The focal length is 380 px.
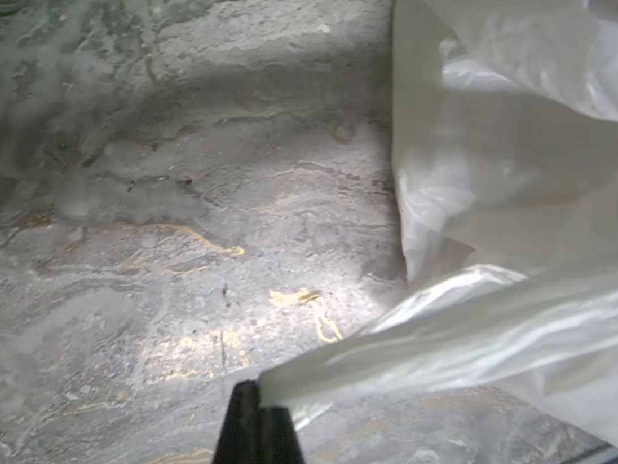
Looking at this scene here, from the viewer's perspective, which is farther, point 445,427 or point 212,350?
point 445,427

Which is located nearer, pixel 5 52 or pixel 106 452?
pixel 5 52

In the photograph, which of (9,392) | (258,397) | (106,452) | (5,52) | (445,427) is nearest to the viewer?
(258,397)

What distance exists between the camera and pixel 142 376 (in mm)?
197

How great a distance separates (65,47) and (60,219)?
76 mm

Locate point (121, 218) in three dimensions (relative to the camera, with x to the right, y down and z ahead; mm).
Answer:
(-94, -6, 179)

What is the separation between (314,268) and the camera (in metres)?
0.222

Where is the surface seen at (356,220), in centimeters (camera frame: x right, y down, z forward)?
(2.6, -0.8, 22.6)

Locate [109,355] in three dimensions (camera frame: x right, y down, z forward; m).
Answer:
(-0.103, 0.059, 0.189)

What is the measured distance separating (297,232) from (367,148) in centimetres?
6.1

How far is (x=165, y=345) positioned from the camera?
19.9 cm

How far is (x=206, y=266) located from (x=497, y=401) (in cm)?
22.0

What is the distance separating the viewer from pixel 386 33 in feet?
0.695

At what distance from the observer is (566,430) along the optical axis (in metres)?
0.316

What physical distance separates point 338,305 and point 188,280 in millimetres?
88

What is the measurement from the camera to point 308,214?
8.44 inches

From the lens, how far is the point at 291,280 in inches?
8.57

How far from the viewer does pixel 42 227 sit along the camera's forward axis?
167 mm

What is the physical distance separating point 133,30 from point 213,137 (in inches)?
2.41

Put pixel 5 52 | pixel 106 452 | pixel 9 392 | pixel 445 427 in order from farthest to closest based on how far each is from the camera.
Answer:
pixel 445 427 > pixel 106 452 > pixel 9 392 > pixel 5 52

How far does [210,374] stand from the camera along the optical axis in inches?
8.28

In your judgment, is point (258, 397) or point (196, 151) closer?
point (258, 397)

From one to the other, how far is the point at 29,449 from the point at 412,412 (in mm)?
218
